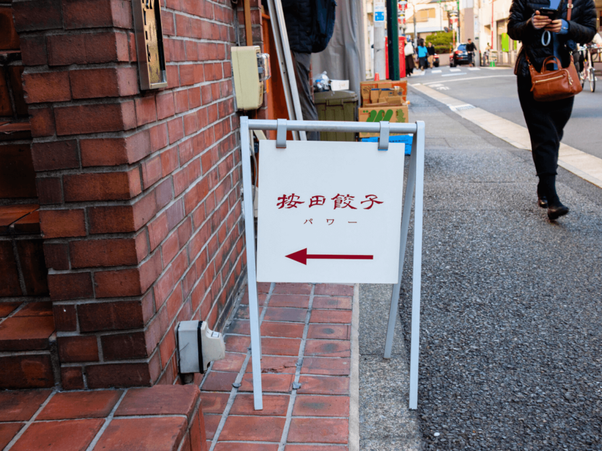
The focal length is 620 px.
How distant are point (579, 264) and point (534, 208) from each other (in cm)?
150

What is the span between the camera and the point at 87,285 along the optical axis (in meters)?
1.82

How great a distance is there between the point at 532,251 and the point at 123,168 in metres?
3.33

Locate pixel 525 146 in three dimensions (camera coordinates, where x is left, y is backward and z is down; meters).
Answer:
(-3.25, -9.00, -1.15)

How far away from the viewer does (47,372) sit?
1.90 meters

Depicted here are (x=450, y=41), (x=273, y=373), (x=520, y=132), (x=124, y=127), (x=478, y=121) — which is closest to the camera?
(x=124, y=127)

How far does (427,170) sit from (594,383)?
5.18 metres

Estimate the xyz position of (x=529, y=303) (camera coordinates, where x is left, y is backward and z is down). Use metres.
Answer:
(-1.27, -3.44, 0.43)

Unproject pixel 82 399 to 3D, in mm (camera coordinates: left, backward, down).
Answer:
(660, -1850, 527)

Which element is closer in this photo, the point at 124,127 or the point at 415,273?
the point at 124,127

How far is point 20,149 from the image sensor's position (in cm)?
202

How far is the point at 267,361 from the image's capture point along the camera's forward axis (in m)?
2.66

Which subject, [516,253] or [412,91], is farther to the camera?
[412,91]

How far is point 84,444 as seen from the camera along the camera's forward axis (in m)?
1.63

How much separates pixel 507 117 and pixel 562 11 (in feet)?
28.1

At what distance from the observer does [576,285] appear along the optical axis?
3.68 metres

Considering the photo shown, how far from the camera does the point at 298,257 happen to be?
90.0 inches

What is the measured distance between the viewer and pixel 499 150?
28.8 feet

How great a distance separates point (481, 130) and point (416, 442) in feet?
32.4

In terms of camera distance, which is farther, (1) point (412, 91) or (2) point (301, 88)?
(1) point (412, 91)

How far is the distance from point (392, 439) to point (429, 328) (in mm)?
1043

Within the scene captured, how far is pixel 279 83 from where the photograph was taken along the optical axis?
522 centimetres

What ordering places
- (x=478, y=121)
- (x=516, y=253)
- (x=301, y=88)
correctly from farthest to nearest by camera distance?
(x=478, y=121) > (x=301, y=88) > (x=516, y=253)
